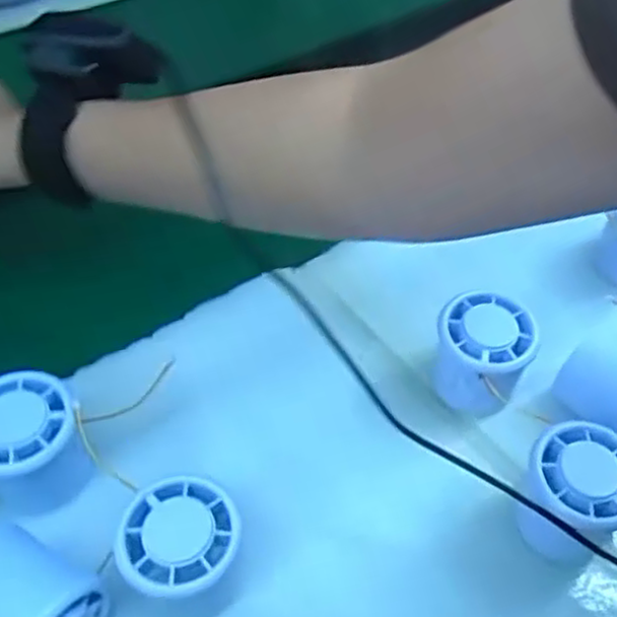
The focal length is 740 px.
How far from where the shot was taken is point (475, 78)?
264 millimetres

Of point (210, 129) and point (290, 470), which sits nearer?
point (210, 129)

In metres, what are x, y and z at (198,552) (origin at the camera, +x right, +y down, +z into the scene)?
(-0.048, 0.108, 0.334)

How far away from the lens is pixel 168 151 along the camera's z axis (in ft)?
1.161

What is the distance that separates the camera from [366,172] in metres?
0.308

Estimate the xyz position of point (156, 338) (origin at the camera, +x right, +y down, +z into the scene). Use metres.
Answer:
(-0.095, 0.019, 0.471)

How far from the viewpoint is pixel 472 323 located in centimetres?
41.4

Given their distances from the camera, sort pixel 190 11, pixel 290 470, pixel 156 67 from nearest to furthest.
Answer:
pixel 156 67, pixel 290 470, pixel 190 11

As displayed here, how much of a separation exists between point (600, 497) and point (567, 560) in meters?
0.053

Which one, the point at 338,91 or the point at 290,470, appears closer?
the point at 338,91

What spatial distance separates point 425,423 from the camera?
44.5cm

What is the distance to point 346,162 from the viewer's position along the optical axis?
311 mm

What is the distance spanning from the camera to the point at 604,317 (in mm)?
471

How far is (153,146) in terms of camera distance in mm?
355

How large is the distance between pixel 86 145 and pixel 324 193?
0.392 ft

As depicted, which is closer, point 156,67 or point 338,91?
point 338,91

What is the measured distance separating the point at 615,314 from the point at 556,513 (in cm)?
17.2

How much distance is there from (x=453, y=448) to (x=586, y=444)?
0.285 ft

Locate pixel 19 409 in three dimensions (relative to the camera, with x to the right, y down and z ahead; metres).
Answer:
(-0.143, 0.050, 0.377)

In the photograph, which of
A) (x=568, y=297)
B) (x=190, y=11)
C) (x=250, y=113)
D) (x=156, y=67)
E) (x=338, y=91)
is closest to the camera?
(x=338, y=91)

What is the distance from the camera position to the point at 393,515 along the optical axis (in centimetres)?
40.7

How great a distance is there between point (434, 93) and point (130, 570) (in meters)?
0.238

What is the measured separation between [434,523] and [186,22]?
63.8cm
